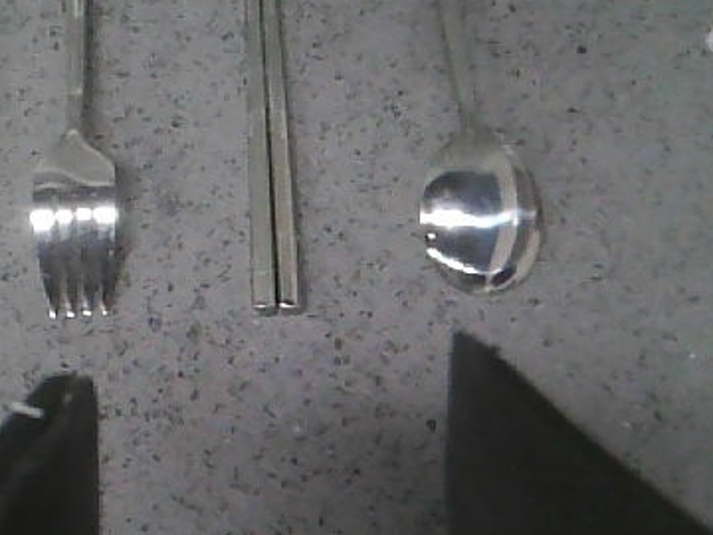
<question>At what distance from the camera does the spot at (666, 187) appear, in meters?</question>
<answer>0.315 meters.</answer>
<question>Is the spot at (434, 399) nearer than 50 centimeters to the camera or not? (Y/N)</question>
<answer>Y.</answer>
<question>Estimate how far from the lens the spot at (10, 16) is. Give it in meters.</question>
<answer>0.308 meters.</answer>
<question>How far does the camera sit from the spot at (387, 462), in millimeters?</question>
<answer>273 millimeters.</answer>
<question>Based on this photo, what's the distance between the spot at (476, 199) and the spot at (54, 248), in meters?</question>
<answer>0.128 meters.</answer>
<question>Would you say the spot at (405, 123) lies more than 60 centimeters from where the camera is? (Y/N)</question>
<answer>N.</answer>
